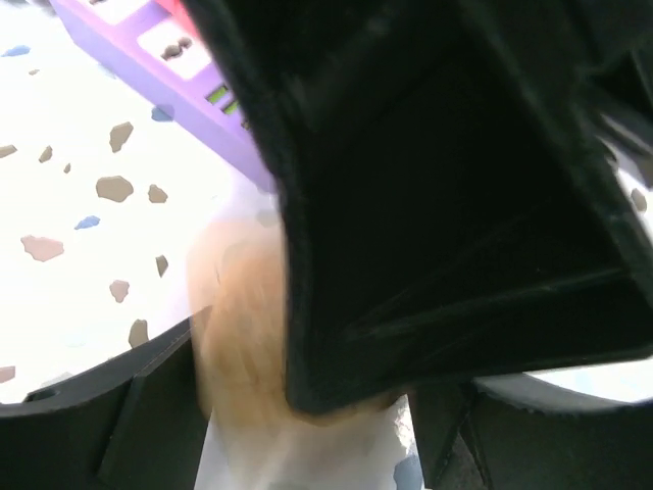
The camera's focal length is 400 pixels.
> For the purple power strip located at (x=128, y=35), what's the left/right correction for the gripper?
Approximately 88 millimeters to the left.
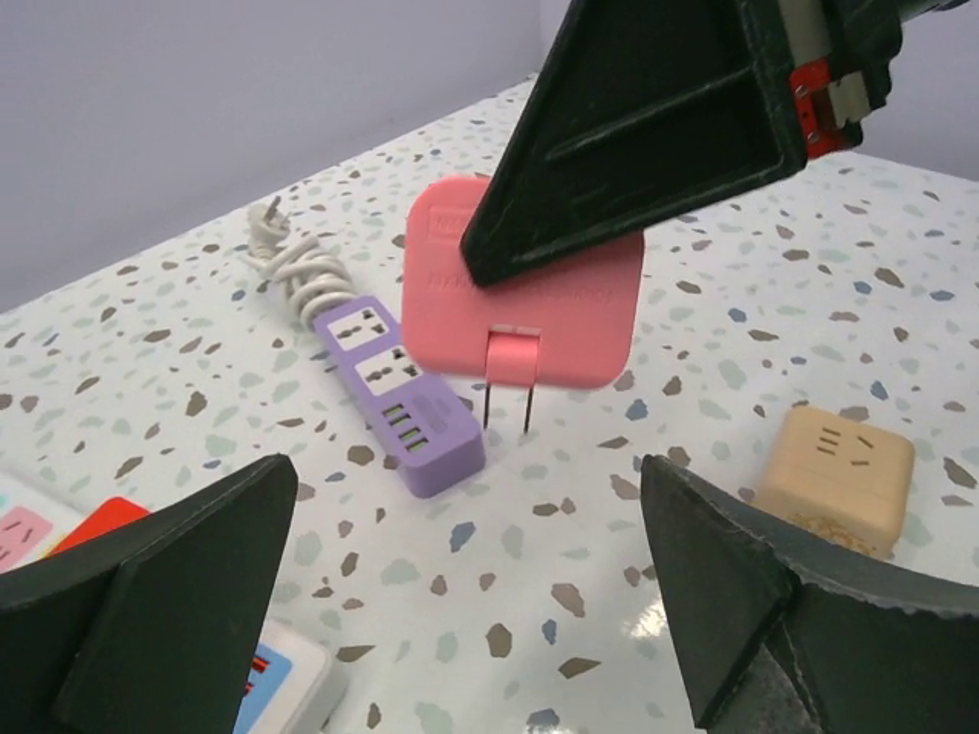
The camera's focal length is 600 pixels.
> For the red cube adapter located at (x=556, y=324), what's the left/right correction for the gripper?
Approximately 24 millimeters to the right.
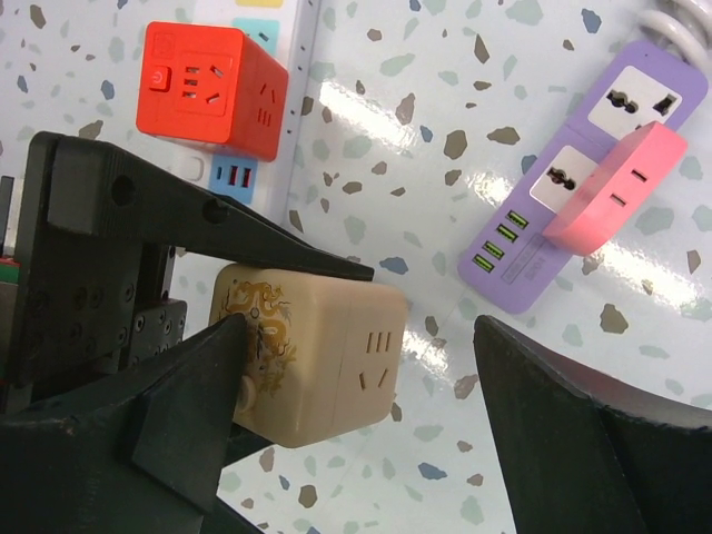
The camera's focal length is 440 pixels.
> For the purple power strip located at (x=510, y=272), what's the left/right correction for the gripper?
Approximately 85 millimeters to the right.
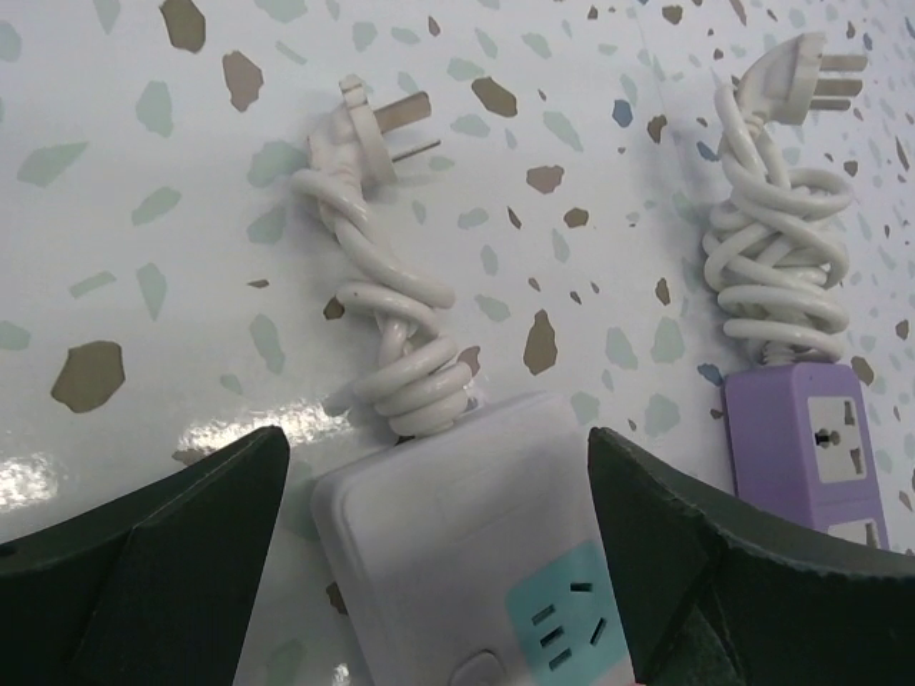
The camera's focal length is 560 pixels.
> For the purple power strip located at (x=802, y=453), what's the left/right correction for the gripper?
Approximately 138 millimeters to the right.
